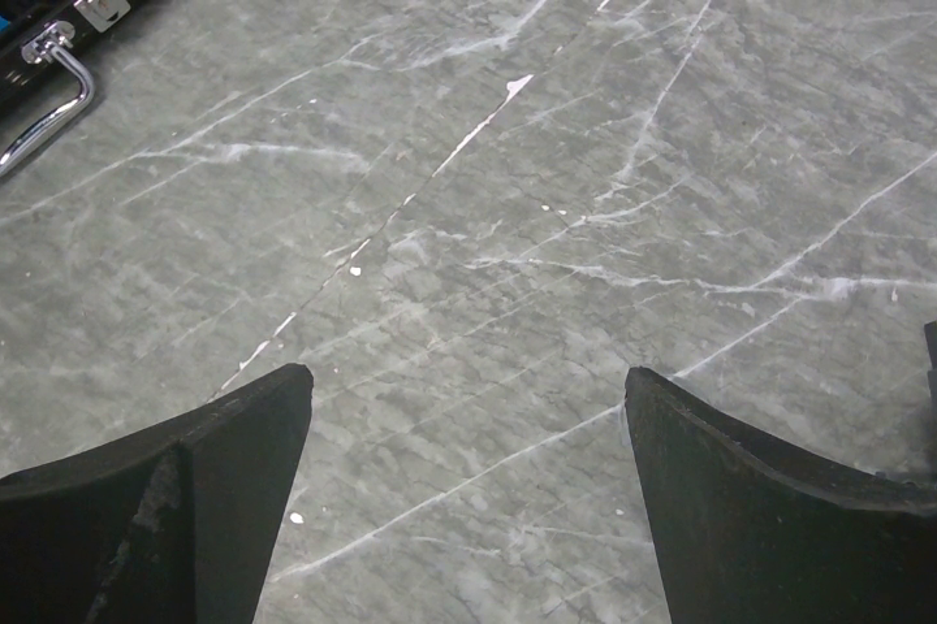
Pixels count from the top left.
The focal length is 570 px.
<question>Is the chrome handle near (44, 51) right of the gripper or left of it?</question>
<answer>left</answer>
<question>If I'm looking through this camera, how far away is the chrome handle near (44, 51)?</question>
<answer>36.0 centimetres</answer>
